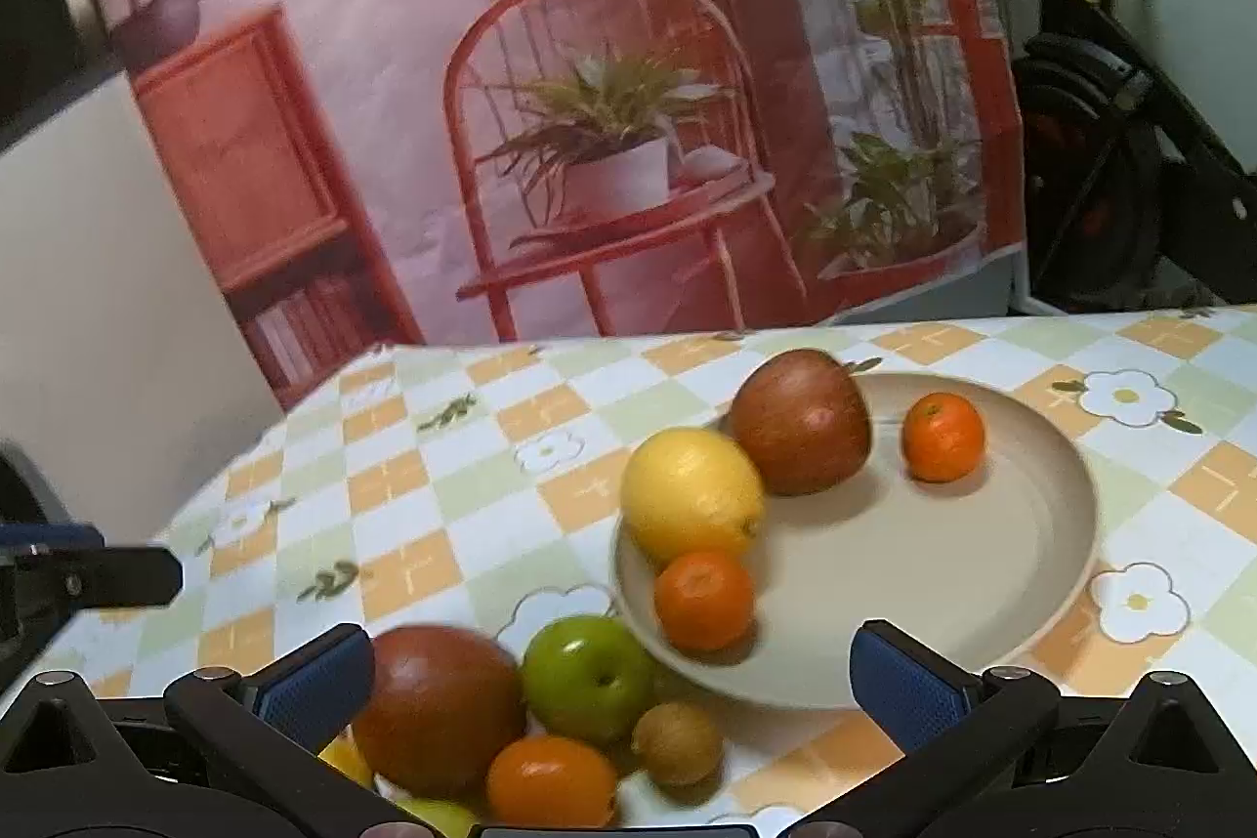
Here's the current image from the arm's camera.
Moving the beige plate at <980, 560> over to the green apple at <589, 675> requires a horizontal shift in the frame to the left.
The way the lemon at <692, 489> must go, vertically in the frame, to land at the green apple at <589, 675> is down.
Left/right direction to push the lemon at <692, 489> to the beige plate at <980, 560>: right.
